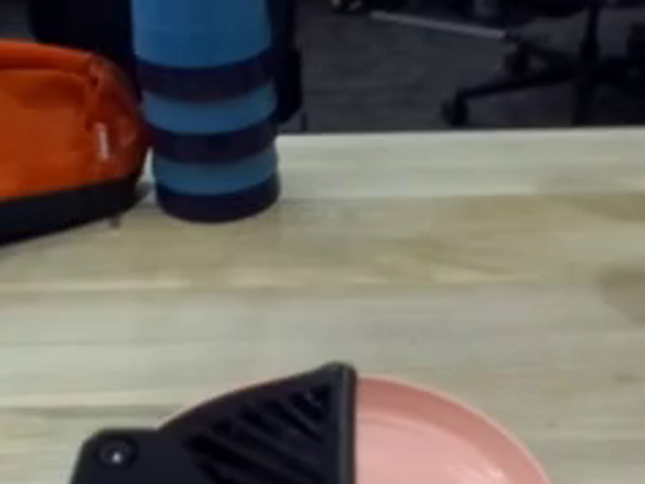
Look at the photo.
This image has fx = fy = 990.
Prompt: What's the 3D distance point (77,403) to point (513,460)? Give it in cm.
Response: Approximately 20.1 centimeters.

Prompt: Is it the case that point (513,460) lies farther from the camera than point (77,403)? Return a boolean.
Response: False

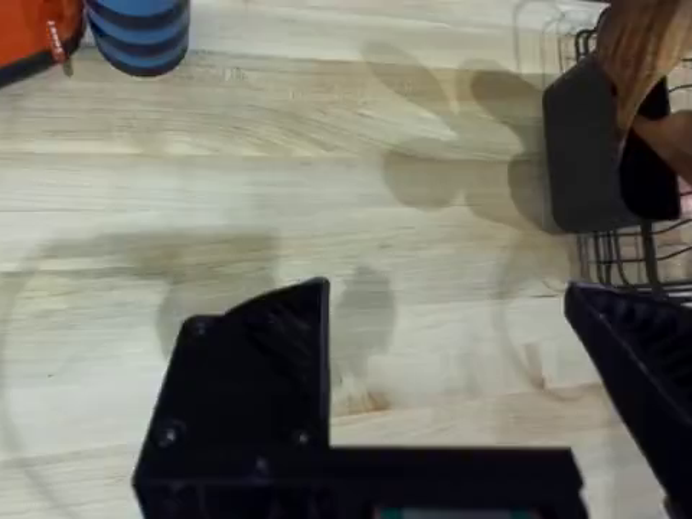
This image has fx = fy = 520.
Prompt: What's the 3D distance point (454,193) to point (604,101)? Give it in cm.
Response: Approximately 14.7 centimeters.

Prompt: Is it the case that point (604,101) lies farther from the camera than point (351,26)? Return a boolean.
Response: False

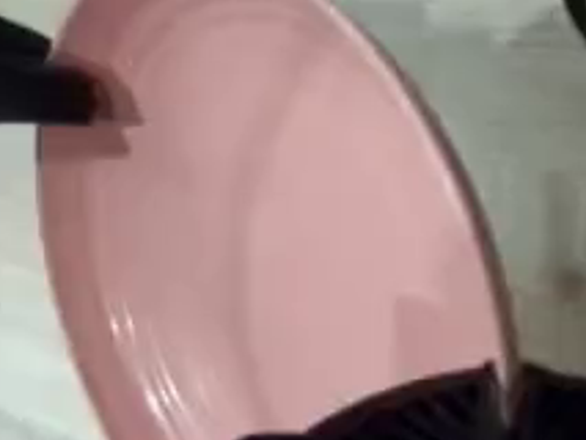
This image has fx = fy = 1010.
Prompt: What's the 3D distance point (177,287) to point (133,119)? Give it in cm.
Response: Approximately 4.1 centimeters.

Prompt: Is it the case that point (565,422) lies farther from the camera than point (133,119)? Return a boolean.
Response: False

